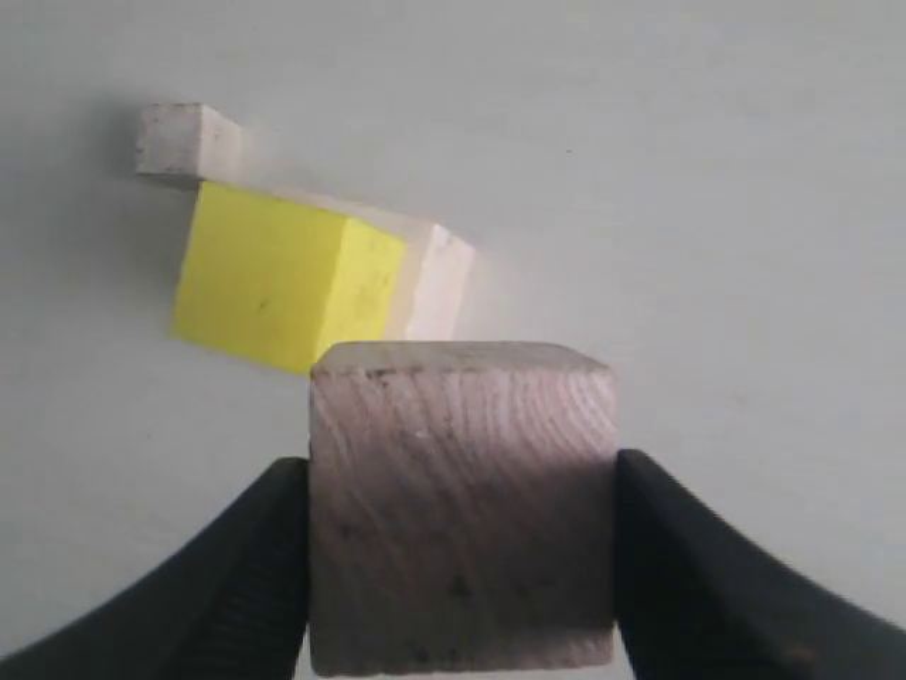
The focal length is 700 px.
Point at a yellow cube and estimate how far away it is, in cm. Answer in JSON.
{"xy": [285, 279], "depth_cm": 24.4}
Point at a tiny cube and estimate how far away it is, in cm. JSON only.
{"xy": [190, 145], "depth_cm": 37.0}
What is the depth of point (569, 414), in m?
0.106
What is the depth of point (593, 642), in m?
0.066
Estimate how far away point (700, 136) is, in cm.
34.7
